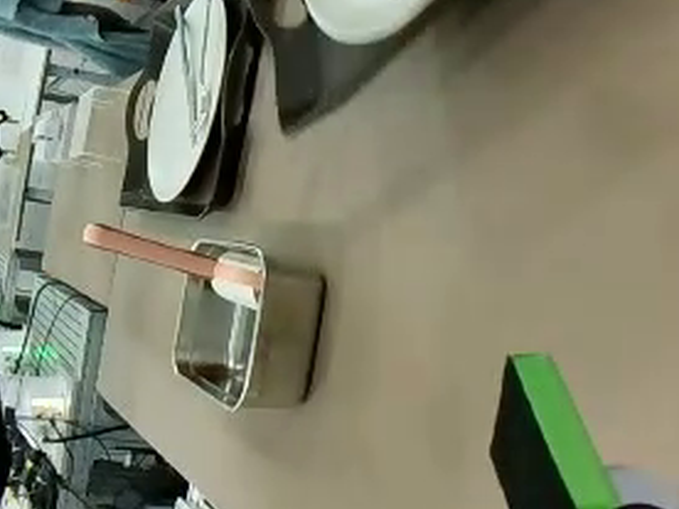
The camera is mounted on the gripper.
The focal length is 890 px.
lens-to-pixel <478, 207> distance: 52.5 centimeters
Euclidean pixel <478, 207>–pixel <129, 389>: 69.7 centimeters
camera range to pixel <23, 217>: 425.4 centimeters
depth reading for pixel <552, 500>: 12.1 centimeters
distance pixel <193, 72> to pixel <552, 500>: 95.7 centimeters
pixel <559, 20> z-depth: 47.8 centimeters
pixel <193, 72> camera range: 102.4 centimeters
depth of pixel <584, 406>: 42.2 centimeters
